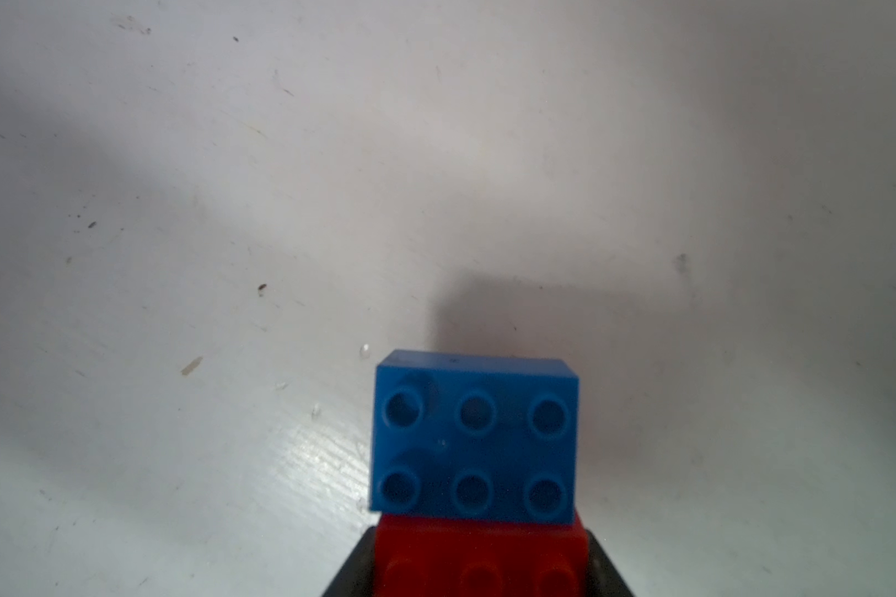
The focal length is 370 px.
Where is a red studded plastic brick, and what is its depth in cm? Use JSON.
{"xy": [435, 557], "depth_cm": 7.1}
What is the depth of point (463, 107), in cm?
10.2
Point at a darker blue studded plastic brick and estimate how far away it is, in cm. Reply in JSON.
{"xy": [442, 478], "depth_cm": 7.4}
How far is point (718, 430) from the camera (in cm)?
11.8
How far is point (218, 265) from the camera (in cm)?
10.8
